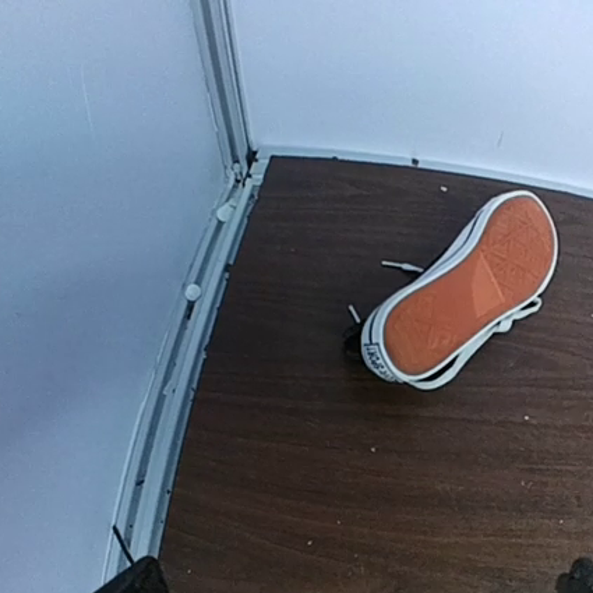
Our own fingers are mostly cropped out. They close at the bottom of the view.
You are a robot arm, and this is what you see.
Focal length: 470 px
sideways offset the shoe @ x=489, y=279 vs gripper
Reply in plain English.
The lateral shift required before the jaws line up with the shoe @ x=489, y=279 is 4.1 inches to the right.

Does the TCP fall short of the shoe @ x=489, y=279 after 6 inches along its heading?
yes

